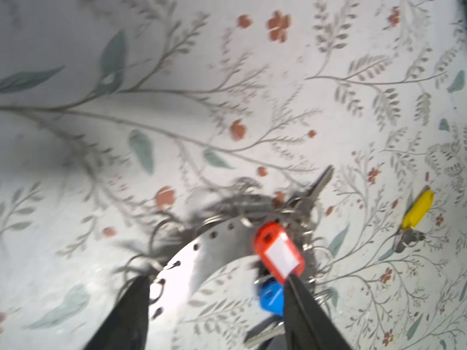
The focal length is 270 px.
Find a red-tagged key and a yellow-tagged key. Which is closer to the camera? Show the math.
Red-tagged key: at (277, 251), depth ≈ 16.9 cm
Yellow-tagged key: at (419, 209), depth ≈ 25.4 cm
Comparison: 16.9 < 25.4
Closer to the camera: red-tagged key
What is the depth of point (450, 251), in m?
0.311
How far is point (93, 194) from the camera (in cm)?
12.6
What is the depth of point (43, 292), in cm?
12.3
